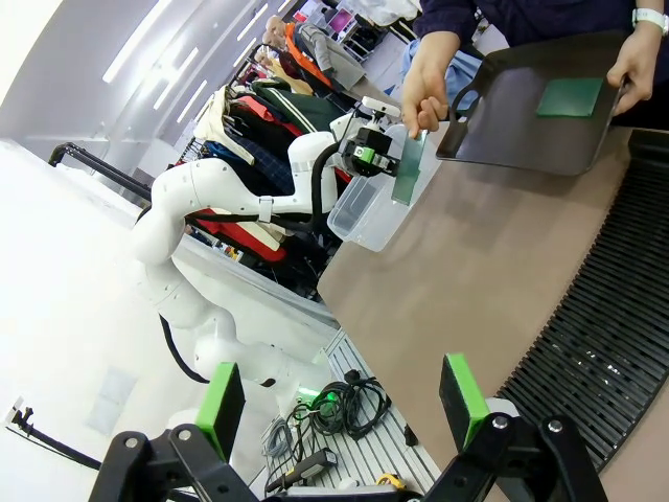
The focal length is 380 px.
What's the z-distance of pixel column 116, row 161 from the camera?
(A) 231 cm (B) 429 cm
=> B
What's the z-distance of pixel column 258, row 93 from the camera?
(A) 185 cm (B) 331 cm
=> A
What's the z-distance of pixel column 259, row 249 from the camera?
(A) 109 cm (B) 216 cm
=> B
What's the z-distance of pixel column 385, row 18 from the camera?
(A) 447 cm (B) 205 cm
=> B
What's the z-distance of pixel column 573, row 355 from the camera?
(A) 25 cm (B) 37 cm
=> B
What's the z-distance of pixel column 301, row 274 from the camera?
(A) 448 cm (B) 252 cm
=> B
Q: distance between pixel column 573, row 355 and pixel column 116, row 161?
(A) 271 cm (B) 523 cm
=> B
